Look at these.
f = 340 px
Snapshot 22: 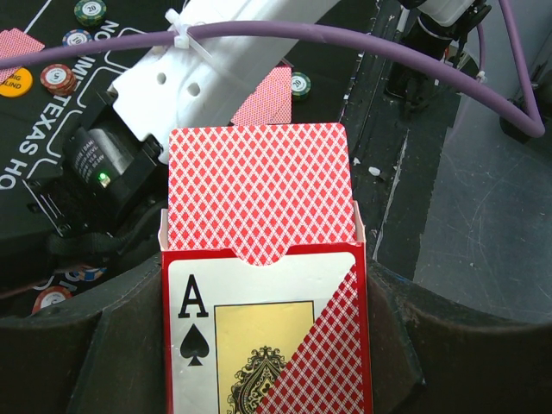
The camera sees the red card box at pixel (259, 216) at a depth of 11.2 cm.
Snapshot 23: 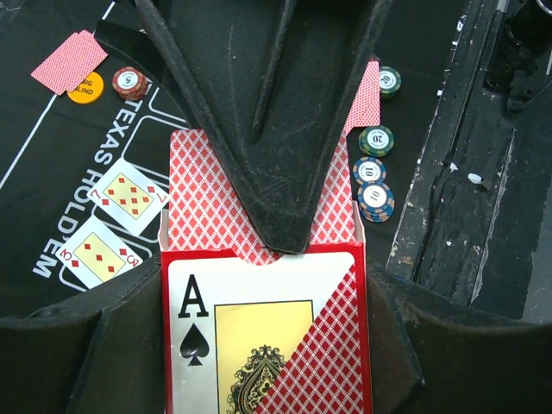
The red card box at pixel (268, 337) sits 10.2 cm from the camera.
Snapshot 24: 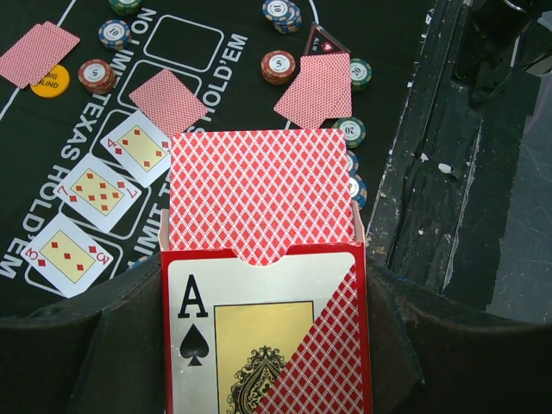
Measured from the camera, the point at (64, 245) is 38.2 cm away.
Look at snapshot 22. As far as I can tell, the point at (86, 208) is 23.4 cm from the camera.
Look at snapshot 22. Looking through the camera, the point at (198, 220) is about 11.1 cm away.
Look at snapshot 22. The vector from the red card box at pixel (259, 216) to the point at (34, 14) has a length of 60.3 cm.
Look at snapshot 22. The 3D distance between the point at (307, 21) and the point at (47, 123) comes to 40.5 cm.
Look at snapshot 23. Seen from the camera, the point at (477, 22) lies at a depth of 47.3 cm.
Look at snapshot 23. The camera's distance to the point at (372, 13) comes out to 8.5 cm.
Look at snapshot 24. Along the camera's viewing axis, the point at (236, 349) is 7.7 cm out.
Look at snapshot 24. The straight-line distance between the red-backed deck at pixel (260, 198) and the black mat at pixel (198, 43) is 41.7 cm.
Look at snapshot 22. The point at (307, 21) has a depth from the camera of 20.8 cm.
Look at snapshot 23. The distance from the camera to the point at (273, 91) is 9.5 cm.
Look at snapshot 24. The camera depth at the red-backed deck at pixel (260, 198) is 11.5 cm.
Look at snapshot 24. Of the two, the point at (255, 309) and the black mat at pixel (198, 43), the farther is the black mat at pixel (198, 43).
